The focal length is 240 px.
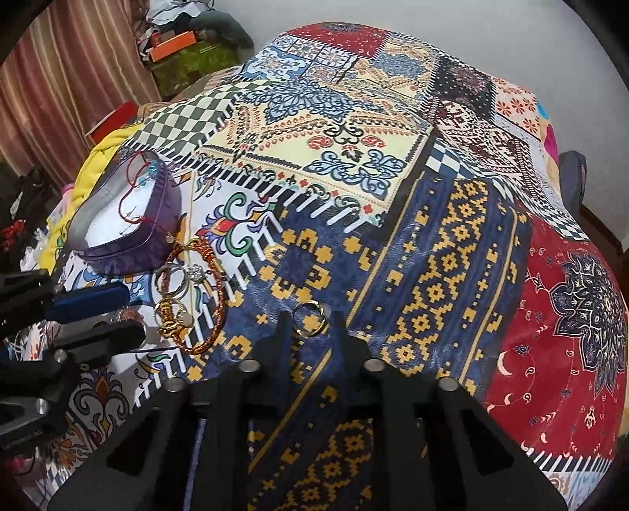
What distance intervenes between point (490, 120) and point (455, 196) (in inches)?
15.93

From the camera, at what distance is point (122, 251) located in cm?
11.8

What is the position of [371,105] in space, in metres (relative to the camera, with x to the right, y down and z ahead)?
(0.059, -0.139, 0.181)

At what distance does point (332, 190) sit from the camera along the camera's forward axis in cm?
13.2

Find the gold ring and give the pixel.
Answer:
(311, 317)

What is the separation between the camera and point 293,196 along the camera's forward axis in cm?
14.0

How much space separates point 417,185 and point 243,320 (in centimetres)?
12.3

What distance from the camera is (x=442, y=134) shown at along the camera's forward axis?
0.252m

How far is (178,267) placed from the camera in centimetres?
14.0

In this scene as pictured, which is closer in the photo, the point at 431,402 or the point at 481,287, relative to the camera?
the point at 431,402

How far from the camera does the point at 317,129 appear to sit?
0.157 m

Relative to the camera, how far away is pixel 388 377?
0.071 metres

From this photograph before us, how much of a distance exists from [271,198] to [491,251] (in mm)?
137

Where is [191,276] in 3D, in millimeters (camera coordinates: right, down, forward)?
(-70, 10, 136)

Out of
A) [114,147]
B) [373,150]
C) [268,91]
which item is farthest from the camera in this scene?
[114,147]

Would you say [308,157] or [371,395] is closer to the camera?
[371,395]

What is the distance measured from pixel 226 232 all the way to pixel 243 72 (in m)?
0.433

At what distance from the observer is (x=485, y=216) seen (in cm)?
11.2
